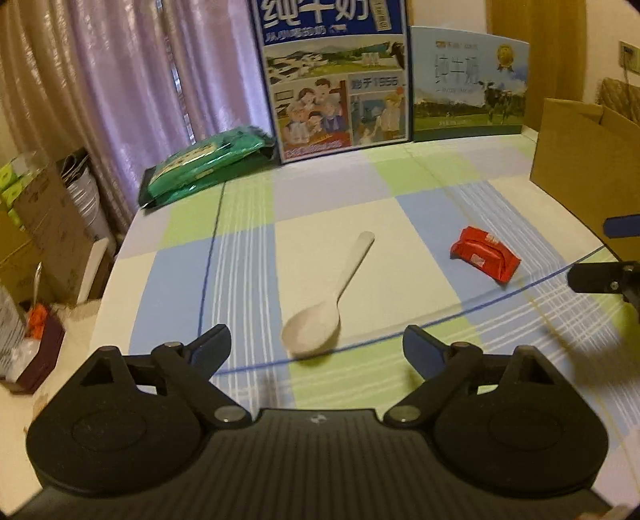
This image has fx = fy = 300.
(1) Give the depth of the spot at pixel 87,161 relative to the camera. Measure in m.
Solution: 1.00 m.
(2) Compute the depth of the spot at pixel 199,220 in camera coordinates. Measure in m.
Solution: 0.36 m.
(3) Figure out whether the spot at pixel 229,407 or the spot at pixel 96,110 is nearer the camera.
Solution: The spot at pixel 229,407.
(4) How far away does the spot at pixel 246,61 sit from the point where this was shot, in m?
Solution: 1.08 m.
